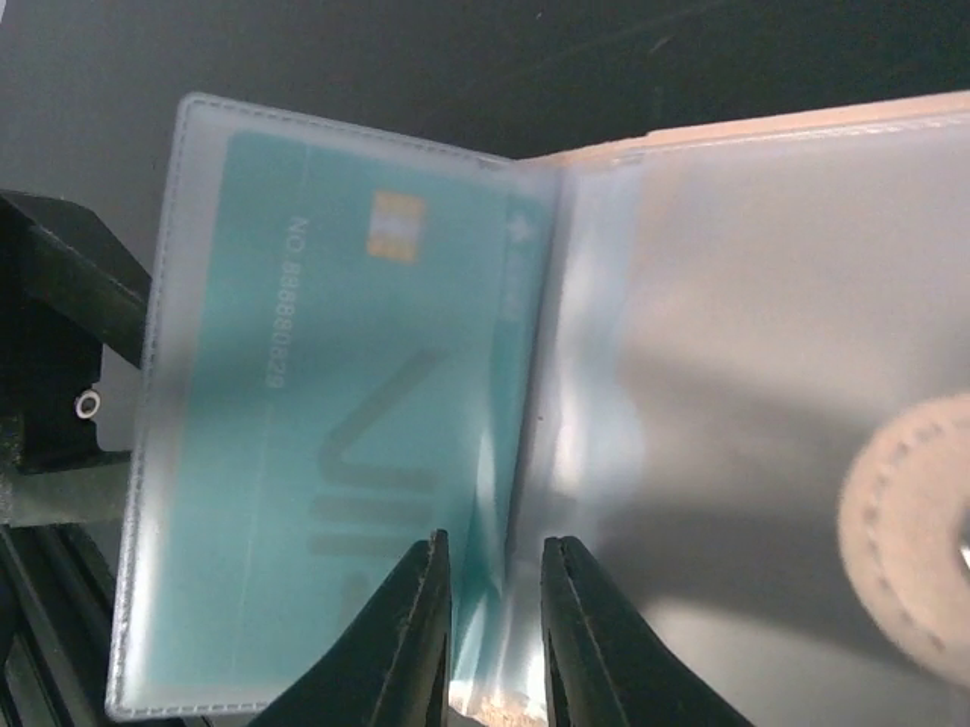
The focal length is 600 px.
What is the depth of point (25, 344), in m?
0.111
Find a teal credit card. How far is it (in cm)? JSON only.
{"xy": [352, 423], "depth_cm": 9.7}
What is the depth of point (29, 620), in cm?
23.5
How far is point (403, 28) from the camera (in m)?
0.148
